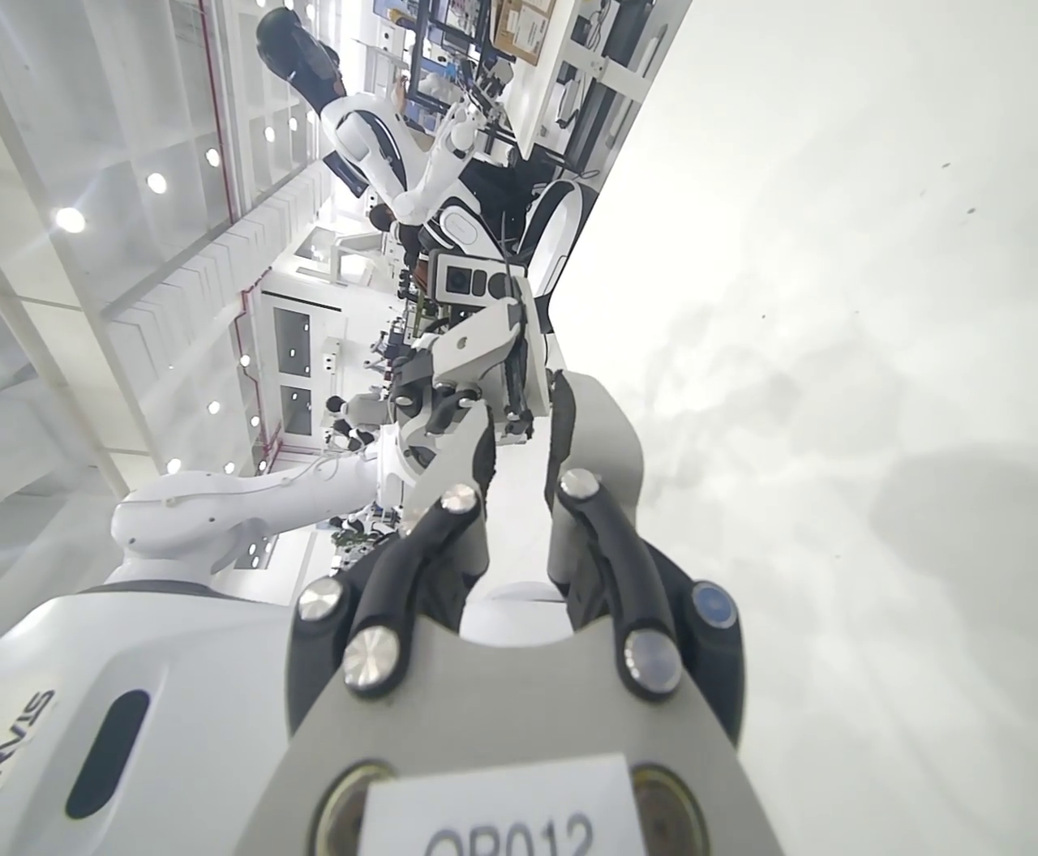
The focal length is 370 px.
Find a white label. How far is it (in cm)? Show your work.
Position in the image: (556, 806)
Edge pixels: (365, 805), (635, 805)
Apparent size = 635 − 365 = 270 px
Real size ≈ 3.3 cm
Depth = focal length × real size / apparent size = 370 × 3.3 / 270 = 4.5 cm
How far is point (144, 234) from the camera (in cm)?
412.8
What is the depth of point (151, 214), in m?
4.125
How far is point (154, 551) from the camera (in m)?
0.406
